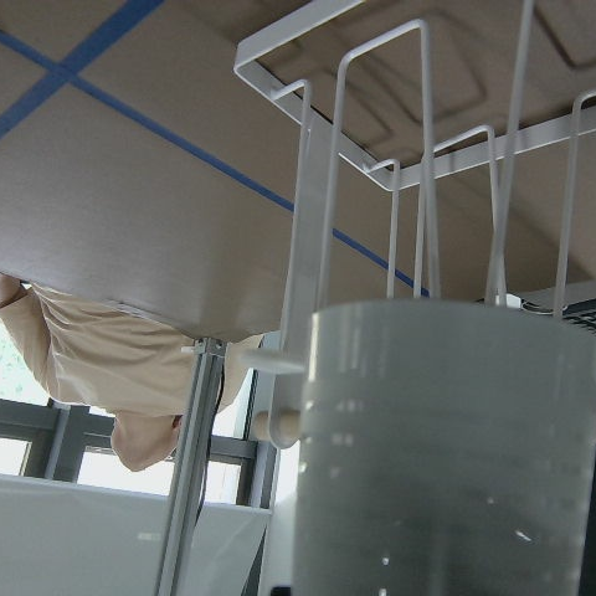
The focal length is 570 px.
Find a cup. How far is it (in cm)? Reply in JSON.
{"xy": [451, 415], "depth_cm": 10.6}
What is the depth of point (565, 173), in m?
0.351
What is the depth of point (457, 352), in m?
0.108
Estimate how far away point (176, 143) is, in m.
0.358
